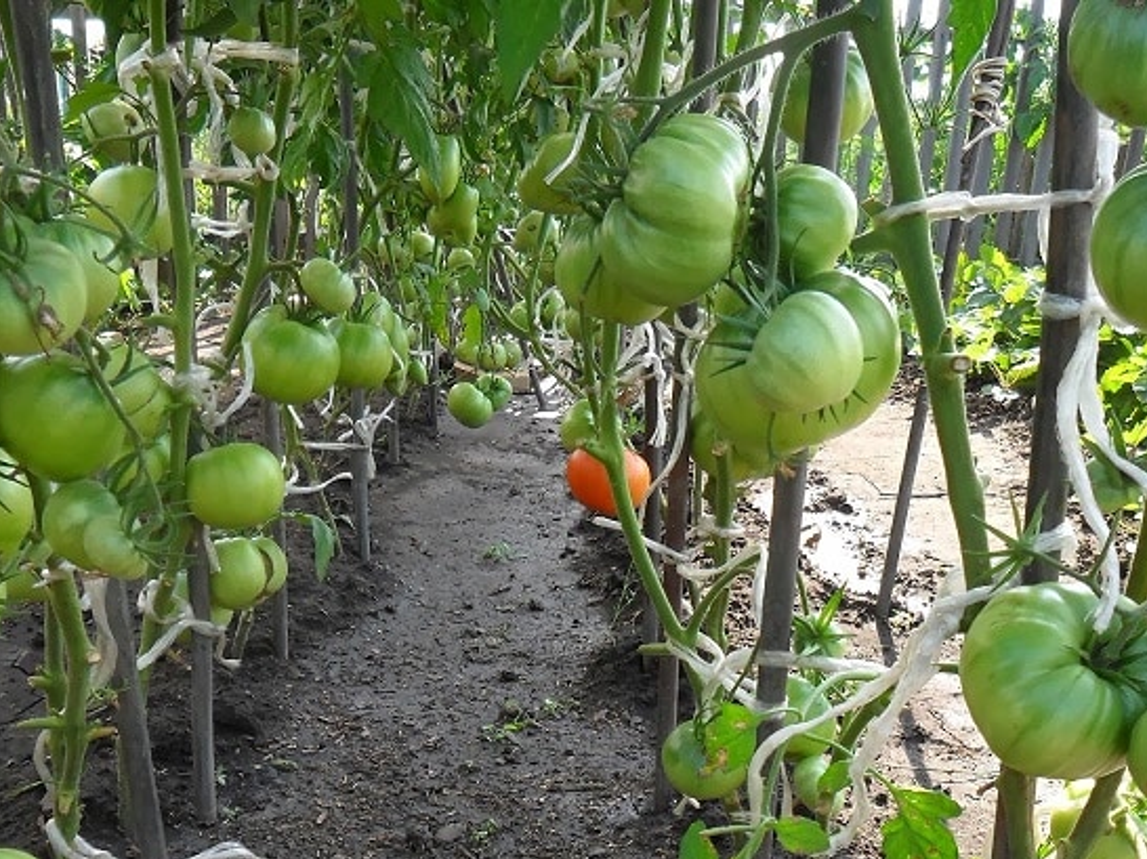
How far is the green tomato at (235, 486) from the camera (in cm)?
127.4
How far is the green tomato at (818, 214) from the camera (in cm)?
71.6
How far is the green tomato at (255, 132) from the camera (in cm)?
143.5
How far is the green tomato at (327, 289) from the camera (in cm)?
163.5
